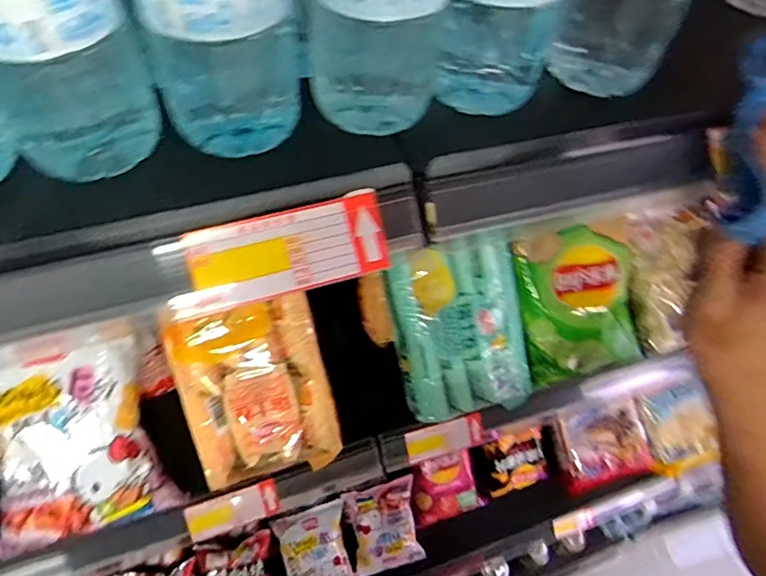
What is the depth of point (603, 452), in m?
1.123
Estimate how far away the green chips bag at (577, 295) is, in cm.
63.5
